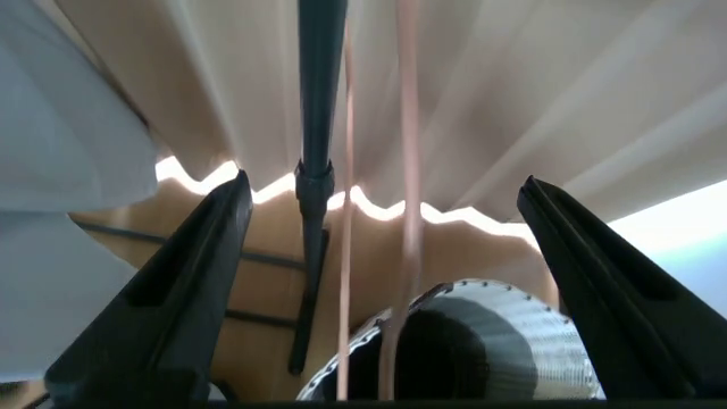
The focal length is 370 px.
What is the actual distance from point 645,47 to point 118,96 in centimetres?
81.9

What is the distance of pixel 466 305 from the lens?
783 mm

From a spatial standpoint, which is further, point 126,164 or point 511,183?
point 511,183

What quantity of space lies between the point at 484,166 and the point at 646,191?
370mm

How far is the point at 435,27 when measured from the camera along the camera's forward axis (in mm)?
453

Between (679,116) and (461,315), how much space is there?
556 mm

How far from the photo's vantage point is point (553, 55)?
1.633 feet

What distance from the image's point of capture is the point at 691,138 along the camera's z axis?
2.169 feet

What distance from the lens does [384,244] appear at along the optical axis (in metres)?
1.142

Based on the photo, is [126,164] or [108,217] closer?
[126,164]

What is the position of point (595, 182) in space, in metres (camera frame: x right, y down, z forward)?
(0.548, -0.057, 0.867)

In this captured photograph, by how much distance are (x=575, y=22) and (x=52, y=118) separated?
661 millimetres

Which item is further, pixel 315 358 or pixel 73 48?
pixel 315 358

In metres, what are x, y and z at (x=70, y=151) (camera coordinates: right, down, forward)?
(-0.403, -0.076, 0.510)

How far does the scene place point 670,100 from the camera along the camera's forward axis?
58.6 cm

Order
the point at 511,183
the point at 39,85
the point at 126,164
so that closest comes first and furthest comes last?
the point at 39,85, the point at 126,164, the point at 511,183

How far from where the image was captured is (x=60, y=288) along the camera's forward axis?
542 millimetres

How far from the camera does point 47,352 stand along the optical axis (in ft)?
1.663

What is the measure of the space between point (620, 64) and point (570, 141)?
23.3cm

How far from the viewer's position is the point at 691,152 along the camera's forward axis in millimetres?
698

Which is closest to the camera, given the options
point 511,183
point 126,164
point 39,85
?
point 39,85

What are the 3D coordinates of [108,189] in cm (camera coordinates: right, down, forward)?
(-42.1, -2.9, 61.2)

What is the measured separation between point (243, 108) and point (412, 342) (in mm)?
713
